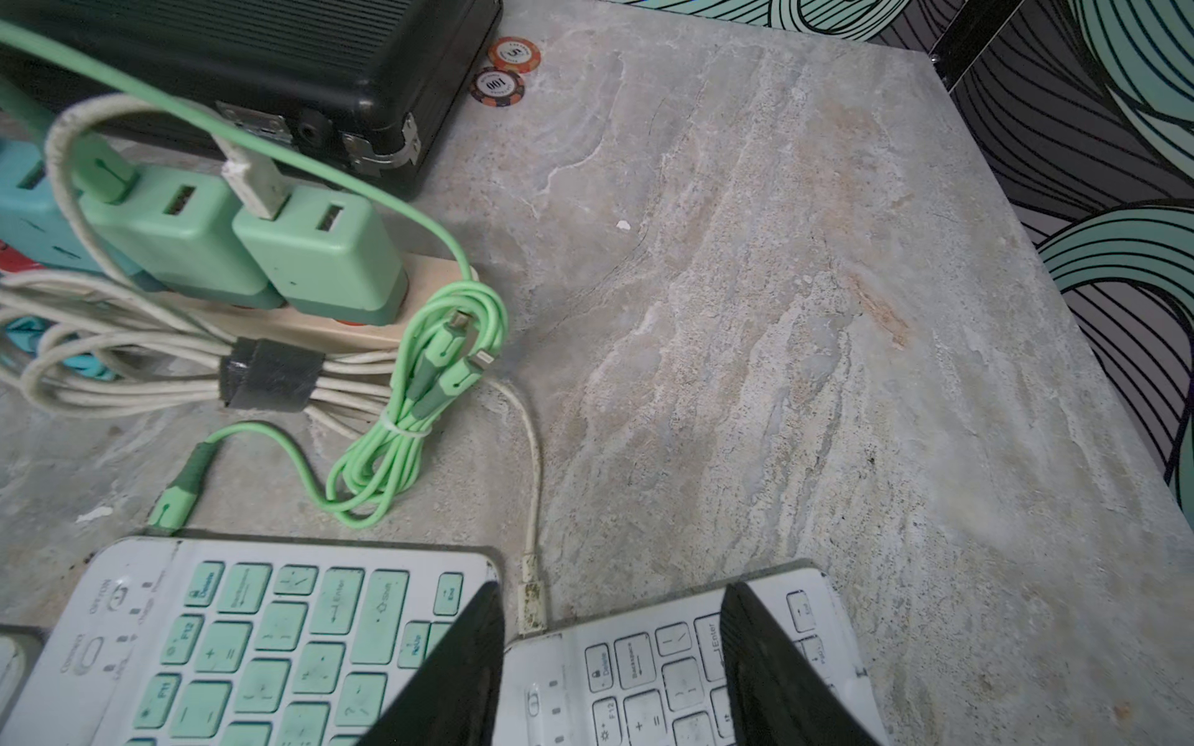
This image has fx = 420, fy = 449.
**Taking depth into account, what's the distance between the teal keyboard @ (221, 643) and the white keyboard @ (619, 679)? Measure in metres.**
~0.147 metres

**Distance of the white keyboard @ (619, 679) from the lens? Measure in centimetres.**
~16.6 centimetres

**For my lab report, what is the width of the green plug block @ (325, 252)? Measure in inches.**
~2.0 inches

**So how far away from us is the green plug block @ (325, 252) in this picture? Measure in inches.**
~5.9 inches

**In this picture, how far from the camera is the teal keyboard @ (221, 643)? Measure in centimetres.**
~15.1 centimetres

